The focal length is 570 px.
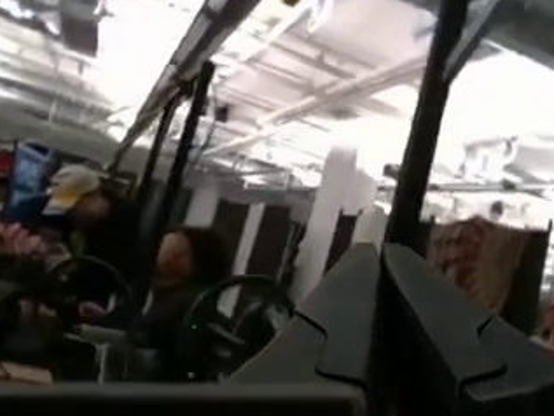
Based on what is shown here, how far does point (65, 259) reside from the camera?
219.5 cm

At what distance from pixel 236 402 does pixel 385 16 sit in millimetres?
3976

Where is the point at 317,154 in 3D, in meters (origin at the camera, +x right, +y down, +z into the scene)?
(0.388, -0.505, 5.316)

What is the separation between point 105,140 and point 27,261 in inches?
131.35

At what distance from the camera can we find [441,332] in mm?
69

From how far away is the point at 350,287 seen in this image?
83 mm

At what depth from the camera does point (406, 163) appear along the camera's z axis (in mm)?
802

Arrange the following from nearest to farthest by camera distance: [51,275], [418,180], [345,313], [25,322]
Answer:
[345,313] → [418,180] → [25,322] → [51,275]

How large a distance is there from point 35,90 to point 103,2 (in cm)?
119.2

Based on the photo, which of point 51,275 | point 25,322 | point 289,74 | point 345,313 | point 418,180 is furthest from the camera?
point 289,74

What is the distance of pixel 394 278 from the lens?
8.7 cm

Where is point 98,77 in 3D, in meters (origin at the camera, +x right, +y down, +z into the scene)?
(-1.580, -1.170, 5.172)

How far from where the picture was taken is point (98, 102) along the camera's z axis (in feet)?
17.055

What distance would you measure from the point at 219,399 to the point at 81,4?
4897 millimetres

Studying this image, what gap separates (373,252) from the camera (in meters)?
0.098

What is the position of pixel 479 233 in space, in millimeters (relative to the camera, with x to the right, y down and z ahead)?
(1149, 144, 3123)

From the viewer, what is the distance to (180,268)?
2.069m

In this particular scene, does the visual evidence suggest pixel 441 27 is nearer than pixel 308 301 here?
No

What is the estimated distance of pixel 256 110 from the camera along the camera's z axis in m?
5.387

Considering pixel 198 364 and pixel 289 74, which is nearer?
pixel 198 364

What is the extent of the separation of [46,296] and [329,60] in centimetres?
315.3

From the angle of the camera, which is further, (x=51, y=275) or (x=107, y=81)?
(x=107, y=81)

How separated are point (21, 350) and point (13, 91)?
12.571 ft
